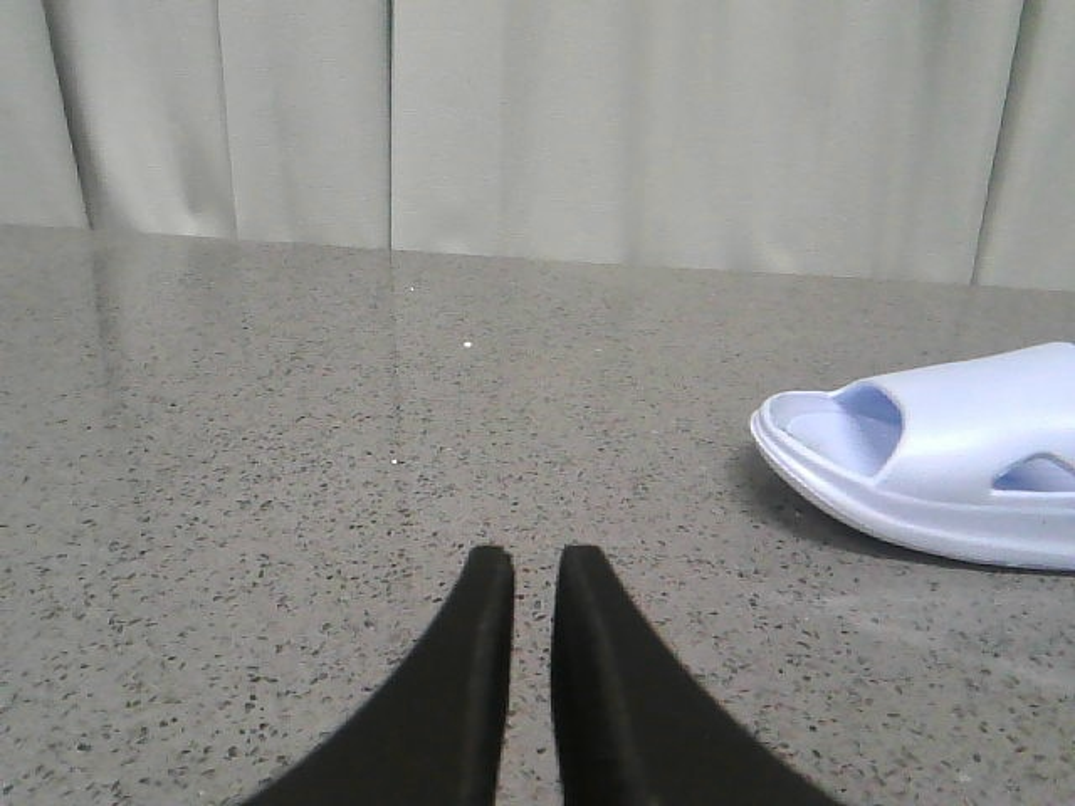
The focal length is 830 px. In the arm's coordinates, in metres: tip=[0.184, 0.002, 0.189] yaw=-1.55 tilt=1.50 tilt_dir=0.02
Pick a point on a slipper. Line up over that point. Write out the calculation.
Slipper: pixel (946, 460)
Spot straight below the gripper: below the picture
Offset right in the picture ~ 0.141 m
Offset up in the picture ~ 0.147 m
Picture right, in the arm's axes = (cos(yaw), sin(yaw)) = (cos(-1.55), sin(-1.55)) = (0.021, -1.000)
Picture up, in the arm's axes = (-sin(yaw), cos(yaw)) = (1.000, 0.021)
Move = offset right * picture right + offset up * picture up = 0.141 * (0.021, -1.000) + 0.147 * (1.000, 0.021) = (0.150, -0.138) m
New position = tip + move = (0.184, 0.002) + (0.150, -0.138) = (0.334, -0.136) m
Length of the move = sqrt(0.150**2 + (-0.138)**2) = 0.204 m
Lined up before the move (within 0.02 m)? 0.204 >= 0.02, so no
